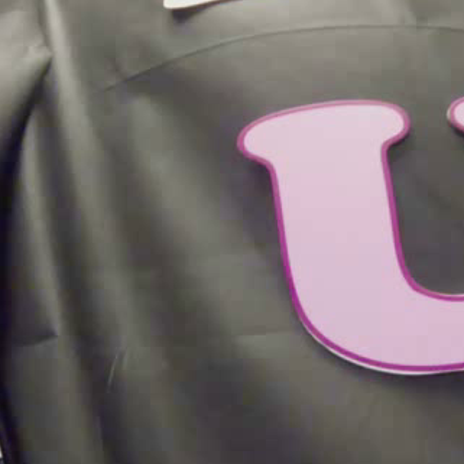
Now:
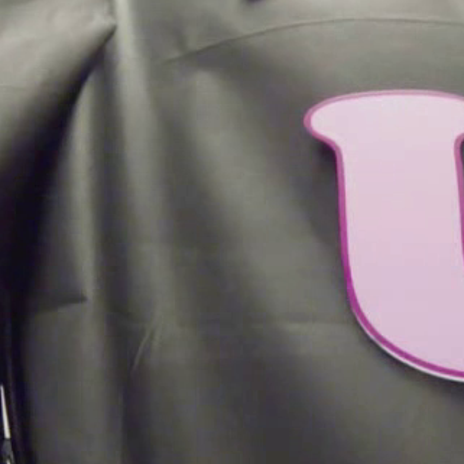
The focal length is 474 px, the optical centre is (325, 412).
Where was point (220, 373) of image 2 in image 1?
[190, 392]
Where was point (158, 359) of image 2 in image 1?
[138, 385]
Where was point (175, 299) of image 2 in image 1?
[145, 334]
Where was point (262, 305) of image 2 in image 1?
[216, 333]
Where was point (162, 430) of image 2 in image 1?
[149, 442]
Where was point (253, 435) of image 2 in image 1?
[223, 440]
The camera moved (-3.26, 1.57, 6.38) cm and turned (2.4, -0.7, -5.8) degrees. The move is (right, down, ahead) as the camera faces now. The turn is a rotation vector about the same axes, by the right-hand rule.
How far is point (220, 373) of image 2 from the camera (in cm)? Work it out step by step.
In image 1: (190, 392)
Lens distortion: too large to triangulate
Depth ~ 29.8 cm
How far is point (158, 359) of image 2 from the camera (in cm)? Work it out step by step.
In image 1: (138, 385)
Lens distortion: too large to triangulate
Depth ~ 29.8 cm
